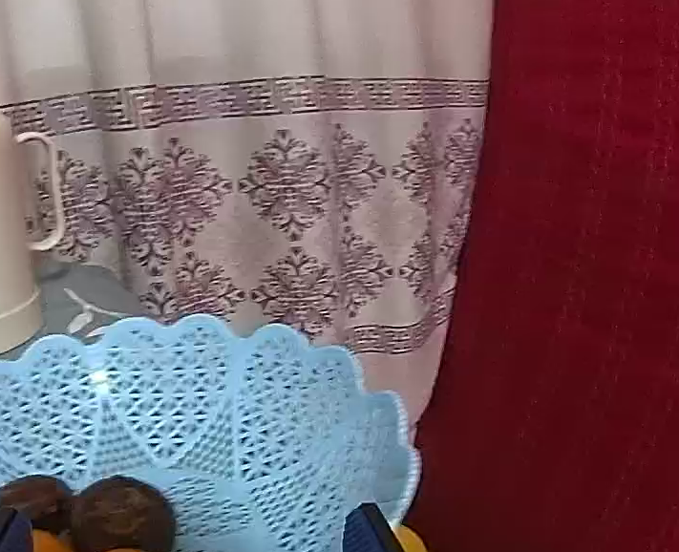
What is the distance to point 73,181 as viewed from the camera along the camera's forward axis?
26.04 inches

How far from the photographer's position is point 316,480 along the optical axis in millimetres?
237

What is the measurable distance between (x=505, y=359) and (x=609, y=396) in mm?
220

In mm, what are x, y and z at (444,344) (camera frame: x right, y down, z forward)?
(205, 126, 1123)

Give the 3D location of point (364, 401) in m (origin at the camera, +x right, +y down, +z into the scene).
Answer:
(0.011, 0.051, 0.238)

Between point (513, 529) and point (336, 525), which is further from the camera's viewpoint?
point (513, 529)

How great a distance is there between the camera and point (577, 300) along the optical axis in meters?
0.908

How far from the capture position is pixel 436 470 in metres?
1.124

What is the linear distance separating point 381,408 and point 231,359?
0.094 m

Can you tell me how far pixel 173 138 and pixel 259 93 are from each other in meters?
0.128

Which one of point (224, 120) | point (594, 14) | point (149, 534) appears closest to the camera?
point (149, 534)

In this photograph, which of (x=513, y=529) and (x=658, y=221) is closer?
(x=658, y=221)

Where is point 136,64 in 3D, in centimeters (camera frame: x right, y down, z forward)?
(-20.9, -23.9, 59.2)

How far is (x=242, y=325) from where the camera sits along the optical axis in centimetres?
84.5

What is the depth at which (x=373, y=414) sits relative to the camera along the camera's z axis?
0.229 m

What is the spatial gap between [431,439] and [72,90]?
35.41 inches

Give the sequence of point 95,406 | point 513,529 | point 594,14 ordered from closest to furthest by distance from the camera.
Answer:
point 95,406, point 594,14, point 513,529

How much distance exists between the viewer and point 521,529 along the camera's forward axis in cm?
95.8

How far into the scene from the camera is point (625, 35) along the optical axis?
81.2 cm

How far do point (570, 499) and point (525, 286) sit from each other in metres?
0.363

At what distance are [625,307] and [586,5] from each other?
493 millimetres

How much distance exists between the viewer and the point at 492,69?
104.2 cm

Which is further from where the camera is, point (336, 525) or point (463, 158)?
point (463, 158)
